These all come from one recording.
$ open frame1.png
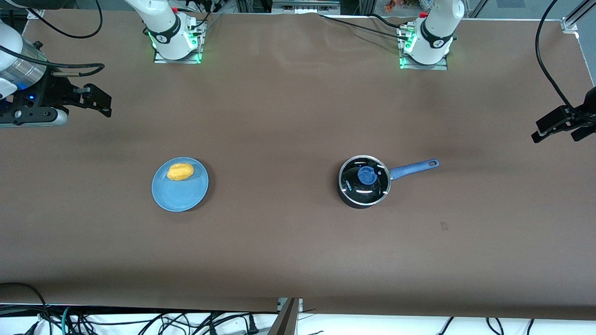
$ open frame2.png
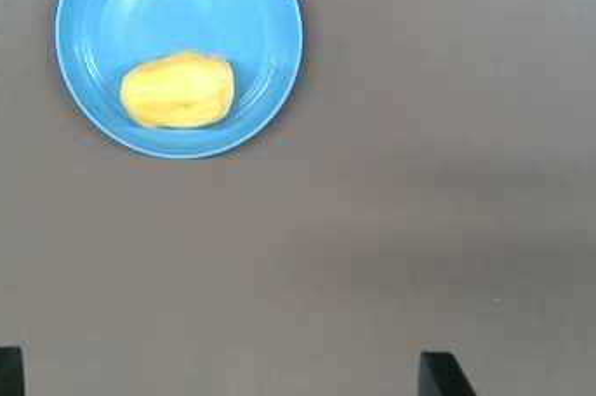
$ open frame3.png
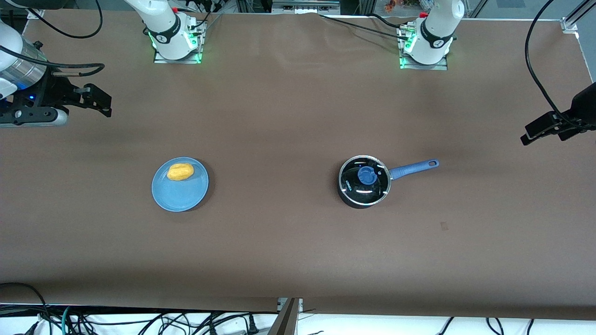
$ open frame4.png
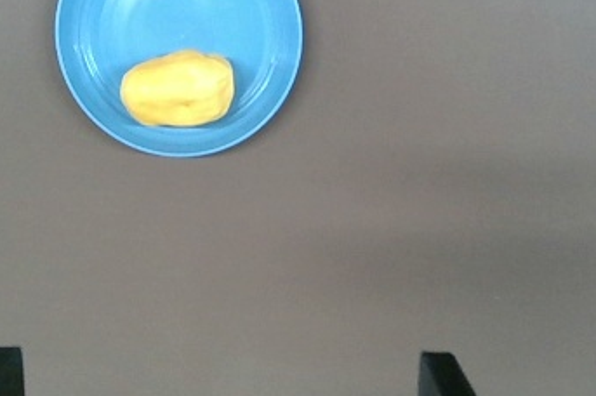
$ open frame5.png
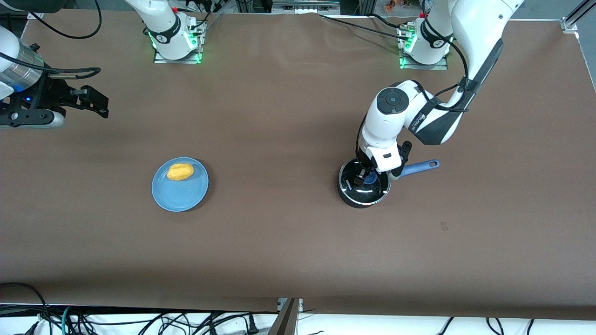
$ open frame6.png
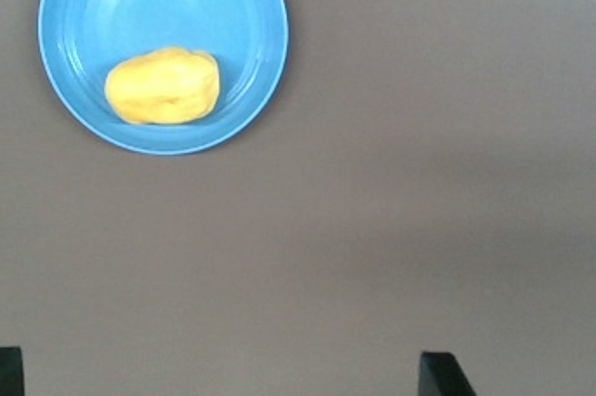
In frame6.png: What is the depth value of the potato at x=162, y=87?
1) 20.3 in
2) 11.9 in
1
